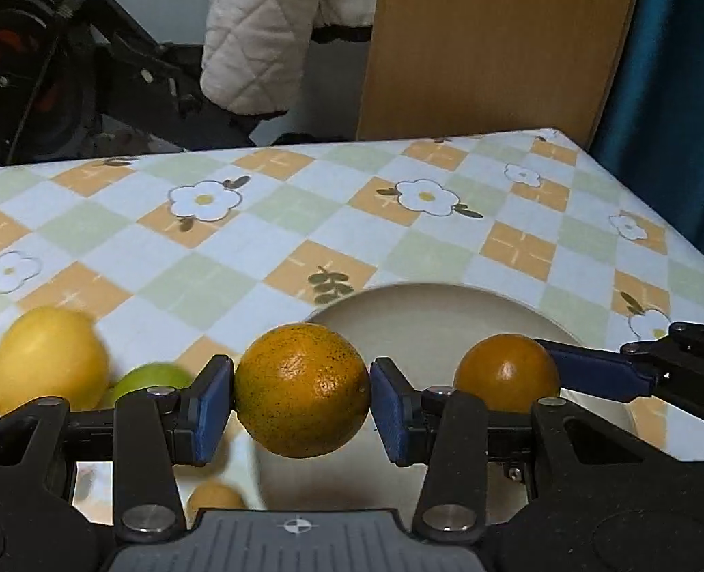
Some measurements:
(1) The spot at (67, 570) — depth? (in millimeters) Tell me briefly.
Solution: The spot at (67, 570) sits about 47 millimetres away.
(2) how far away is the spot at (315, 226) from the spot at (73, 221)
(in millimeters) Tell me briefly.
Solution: I get 180 millimetres.
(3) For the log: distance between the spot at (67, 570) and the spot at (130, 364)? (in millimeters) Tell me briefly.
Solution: 224 millimetres
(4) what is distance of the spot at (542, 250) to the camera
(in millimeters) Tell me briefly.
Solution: About 384 millimetres from the camera.
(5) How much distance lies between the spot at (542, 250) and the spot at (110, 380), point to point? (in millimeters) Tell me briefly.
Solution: Looks like 318 millimetres.
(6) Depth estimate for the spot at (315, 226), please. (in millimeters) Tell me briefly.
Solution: Estimated at 366 millimetres.
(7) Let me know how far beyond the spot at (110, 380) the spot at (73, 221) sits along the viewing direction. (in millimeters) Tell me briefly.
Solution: Estimated 88 millimetres.
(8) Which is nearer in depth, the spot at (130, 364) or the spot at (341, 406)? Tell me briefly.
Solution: That's the spot at (341, 406).
